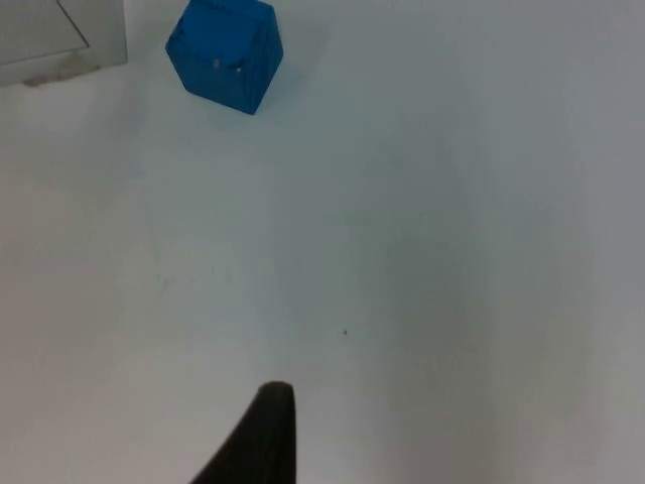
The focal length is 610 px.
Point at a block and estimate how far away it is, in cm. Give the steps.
Location: (224, 53)
Edge pixels: (174, 28), (278, 67)
Apparent span = √((278 - 174)² + (67 - 28)²) = 111 px
Physical span ≈ 7.0 cm
Distance = focal length × physical span / apparent span = 610 × 7.0 / 111 = 38.5 cm
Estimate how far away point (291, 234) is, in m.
0.371
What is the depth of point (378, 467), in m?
0.328
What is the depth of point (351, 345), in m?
0.348
